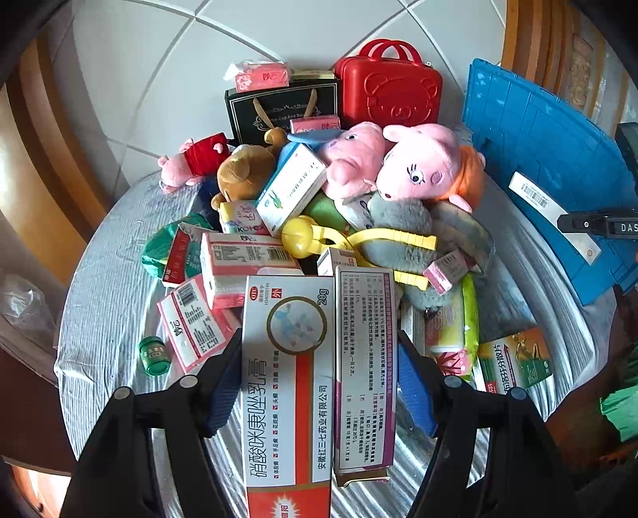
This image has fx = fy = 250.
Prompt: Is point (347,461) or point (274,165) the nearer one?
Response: Point (347,461).

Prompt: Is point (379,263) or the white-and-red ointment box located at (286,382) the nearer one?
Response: The white-and-red ointment box located at (286,382).

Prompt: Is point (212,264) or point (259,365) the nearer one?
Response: Point (259,365).

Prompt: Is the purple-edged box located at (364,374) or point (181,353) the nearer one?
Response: The purple-edged box located at (364,374).

